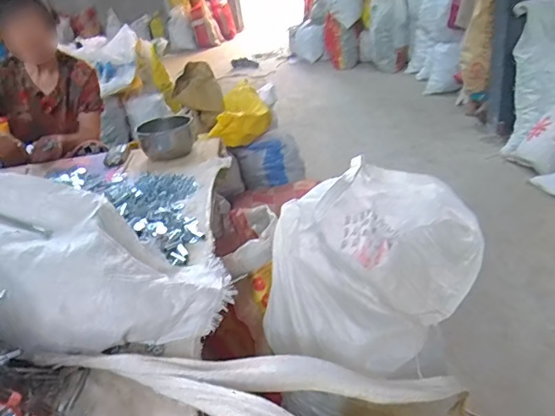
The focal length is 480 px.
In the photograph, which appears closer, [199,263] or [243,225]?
[199,263]

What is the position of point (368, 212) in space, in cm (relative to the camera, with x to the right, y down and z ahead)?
(18.2, 0.9, 95.5)

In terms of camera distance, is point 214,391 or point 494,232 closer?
point 214,391

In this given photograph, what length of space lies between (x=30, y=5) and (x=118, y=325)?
1.14 m

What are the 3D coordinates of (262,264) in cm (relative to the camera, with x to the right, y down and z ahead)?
(-3.3, 12.4, 104.8)

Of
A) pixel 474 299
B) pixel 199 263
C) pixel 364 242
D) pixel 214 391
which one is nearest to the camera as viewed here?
pixel 214 391

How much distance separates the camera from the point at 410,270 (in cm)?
82.5

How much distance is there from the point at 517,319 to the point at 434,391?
61.8 cm

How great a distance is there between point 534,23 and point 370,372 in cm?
151.1

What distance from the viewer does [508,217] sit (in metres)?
1.73

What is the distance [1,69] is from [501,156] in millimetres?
1871

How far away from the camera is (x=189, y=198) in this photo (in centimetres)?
106.6

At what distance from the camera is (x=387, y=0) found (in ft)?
8.78

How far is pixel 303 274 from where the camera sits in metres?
0.83

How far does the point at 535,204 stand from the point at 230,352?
1.24m

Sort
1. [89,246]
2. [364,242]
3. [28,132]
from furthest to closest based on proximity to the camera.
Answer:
[28,132], [364,242], [89,246]

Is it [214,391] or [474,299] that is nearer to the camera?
[214,391]

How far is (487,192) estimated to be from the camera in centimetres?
183.6

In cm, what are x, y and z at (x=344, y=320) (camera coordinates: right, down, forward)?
(11.2, 18.9, 79.5)

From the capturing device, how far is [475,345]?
3.785 feet

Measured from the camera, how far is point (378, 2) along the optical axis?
269.0 cm

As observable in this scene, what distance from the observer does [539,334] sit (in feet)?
3.91

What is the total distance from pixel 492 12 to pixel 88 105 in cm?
153.1
